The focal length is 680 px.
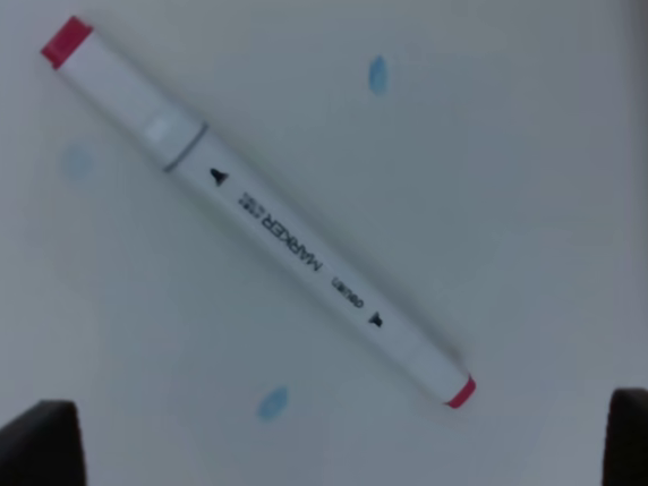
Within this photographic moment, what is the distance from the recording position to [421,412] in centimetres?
25.2

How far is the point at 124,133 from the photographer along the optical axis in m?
0.179

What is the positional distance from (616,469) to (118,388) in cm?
14.1

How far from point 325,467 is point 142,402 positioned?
2.90 inches

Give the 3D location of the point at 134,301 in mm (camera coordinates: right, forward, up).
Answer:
(-54, 194, -17)

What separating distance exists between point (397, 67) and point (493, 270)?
0.082 metres

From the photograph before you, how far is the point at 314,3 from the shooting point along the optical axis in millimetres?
187

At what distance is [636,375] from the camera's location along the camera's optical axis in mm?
290

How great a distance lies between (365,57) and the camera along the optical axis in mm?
197

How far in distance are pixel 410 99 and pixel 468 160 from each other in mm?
30

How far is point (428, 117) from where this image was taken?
211 millimetres

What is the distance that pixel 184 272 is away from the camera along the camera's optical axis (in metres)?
0.197

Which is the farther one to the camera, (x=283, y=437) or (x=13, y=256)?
(x=283, y=437)

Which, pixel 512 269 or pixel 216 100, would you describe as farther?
pixel 512 269

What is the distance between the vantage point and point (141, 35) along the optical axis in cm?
17.3

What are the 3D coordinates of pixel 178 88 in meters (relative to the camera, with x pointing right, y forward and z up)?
(-0.038, 0.180, 0.040)

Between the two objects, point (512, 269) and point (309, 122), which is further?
point (512, 269)

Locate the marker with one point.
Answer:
(261, 213)
